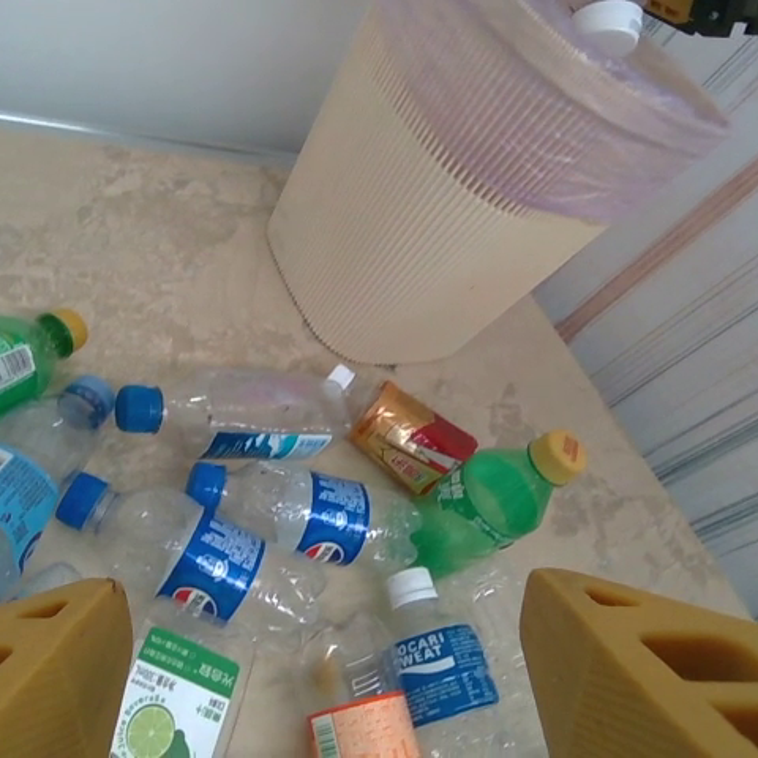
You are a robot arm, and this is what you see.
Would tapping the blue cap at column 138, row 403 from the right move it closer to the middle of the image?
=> no
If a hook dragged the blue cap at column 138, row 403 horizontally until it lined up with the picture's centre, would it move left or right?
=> right
